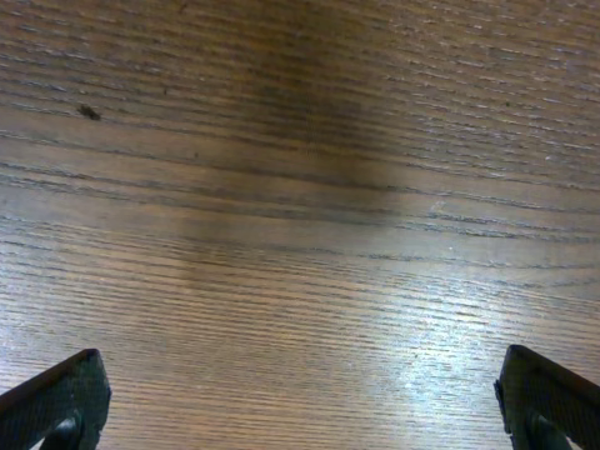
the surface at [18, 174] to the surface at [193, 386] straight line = 8 centimeters
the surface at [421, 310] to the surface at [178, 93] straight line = 10 centimeters
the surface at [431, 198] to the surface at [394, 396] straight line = 7 centimeters
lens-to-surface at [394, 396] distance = 14 centimeters
